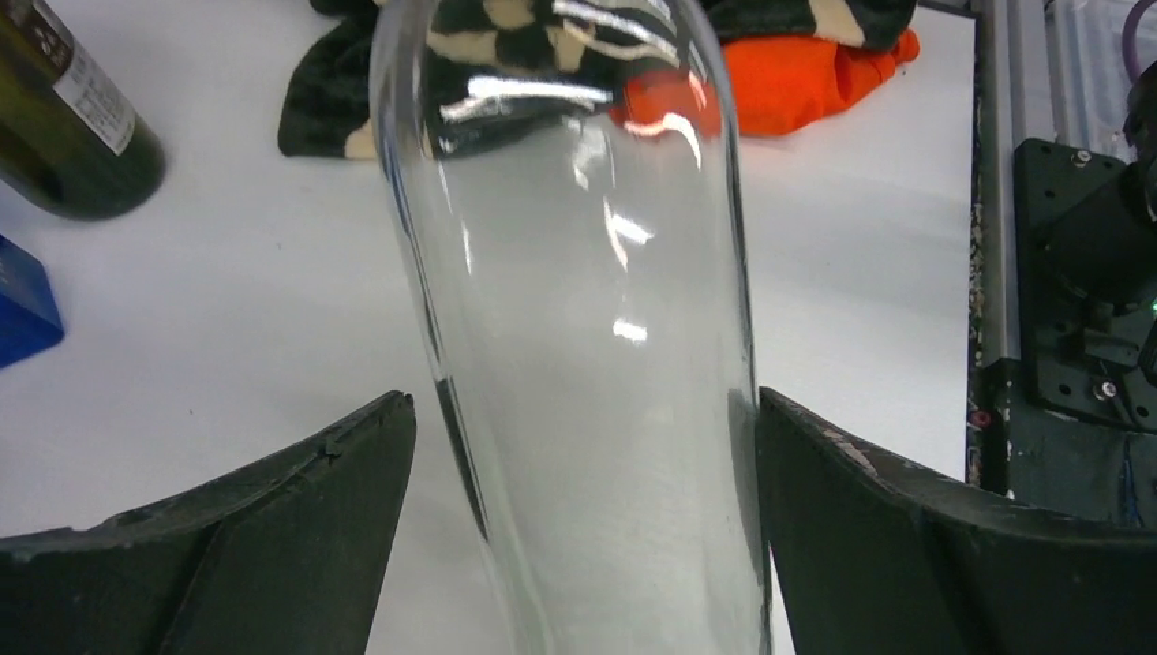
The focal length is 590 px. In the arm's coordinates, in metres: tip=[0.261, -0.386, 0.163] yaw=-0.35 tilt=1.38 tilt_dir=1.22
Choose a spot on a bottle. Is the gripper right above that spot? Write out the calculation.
Bottle: at (82, 157)
Where the gripper would land: (580, 519)
Gap right in the image ≈ -0.259 m
Gap up in the image ≈ 0.170 m
Image right, in the arm's axes = (cos(yaw), sin(yaw)) = (cos(-0.35), sin(-0.35)) = (0.939, -0.343)
Image up, in the arm's axes = (-sin(yaw), cos(yaw)) = (0.343, 0.939)
Move = gap right · image right + gap up · image up = -0.259 · (0.939, -0.343) + 0.170 · (0.343, 0.939) = (-0.185, 0.248) m
Goal = tip + move = (0.261, -0.386) + (-0.185, 0.248) = (0.076, -0.138) m
Distance to move = √((-0.185)² + 0.248²) = 0.309 m
Lined up (within 0.02 m)? 0.309 ≥ 0.02, so no
